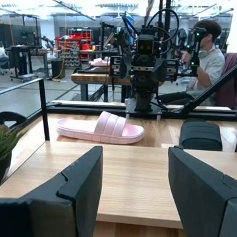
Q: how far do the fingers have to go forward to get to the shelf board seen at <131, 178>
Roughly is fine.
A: The forward distance from the fingertips along the approach axis to the shelf board seen at <131, 178> is 20 cm.
